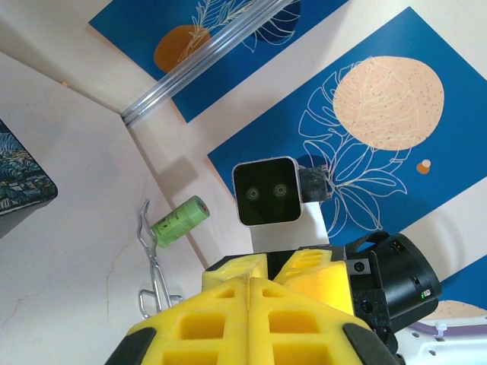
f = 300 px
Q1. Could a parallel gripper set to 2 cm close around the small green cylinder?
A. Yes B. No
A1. B

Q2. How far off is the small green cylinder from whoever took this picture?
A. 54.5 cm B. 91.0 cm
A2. A

